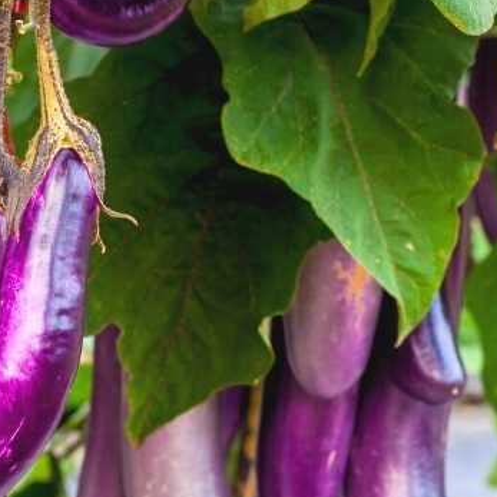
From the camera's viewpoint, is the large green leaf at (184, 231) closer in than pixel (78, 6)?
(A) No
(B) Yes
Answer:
A
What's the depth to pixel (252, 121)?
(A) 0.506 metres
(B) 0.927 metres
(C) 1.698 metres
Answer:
B
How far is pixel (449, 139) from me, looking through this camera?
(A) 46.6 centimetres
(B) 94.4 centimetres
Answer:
B
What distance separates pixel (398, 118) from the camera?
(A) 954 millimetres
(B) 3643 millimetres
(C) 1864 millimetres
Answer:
A
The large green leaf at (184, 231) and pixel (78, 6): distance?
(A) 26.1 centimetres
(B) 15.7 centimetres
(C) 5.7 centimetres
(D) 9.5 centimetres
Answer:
B
